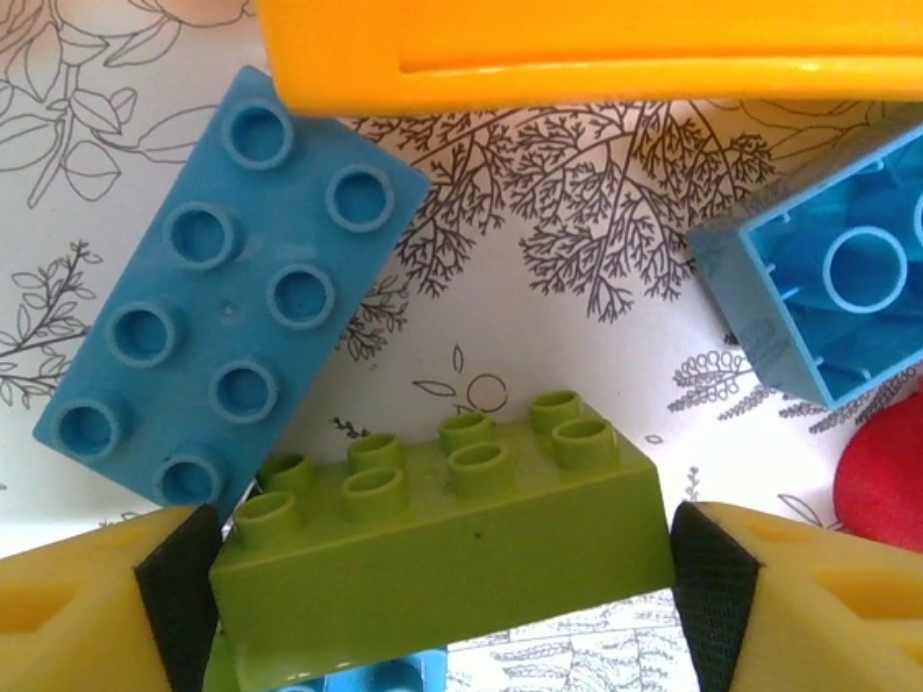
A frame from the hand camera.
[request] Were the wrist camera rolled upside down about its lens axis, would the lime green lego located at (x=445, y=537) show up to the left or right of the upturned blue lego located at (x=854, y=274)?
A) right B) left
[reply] A
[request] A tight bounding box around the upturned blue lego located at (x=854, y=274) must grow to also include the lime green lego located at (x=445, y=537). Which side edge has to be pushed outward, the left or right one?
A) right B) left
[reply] B
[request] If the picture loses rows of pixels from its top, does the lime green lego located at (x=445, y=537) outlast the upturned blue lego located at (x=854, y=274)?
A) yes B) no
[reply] A
